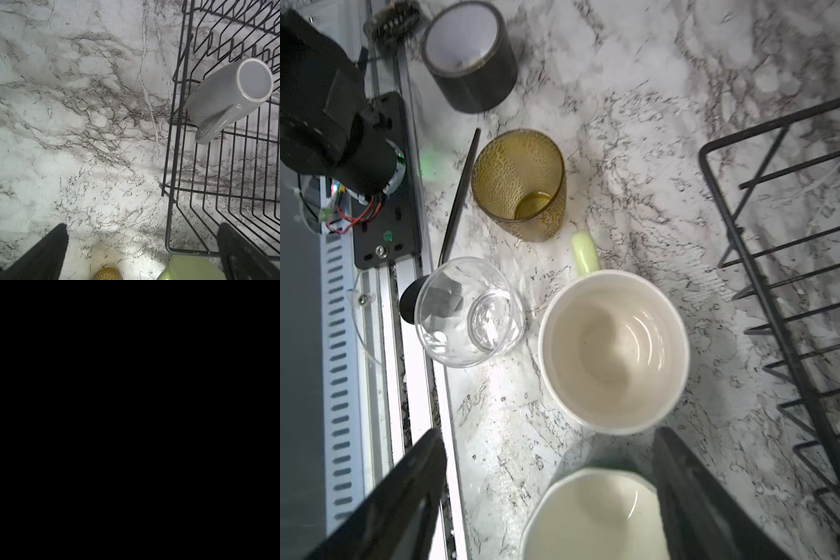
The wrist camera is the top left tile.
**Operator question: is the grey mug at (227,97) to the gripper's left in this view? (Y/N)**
N

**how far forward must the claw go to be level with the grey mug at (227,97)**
about 5.3 inches

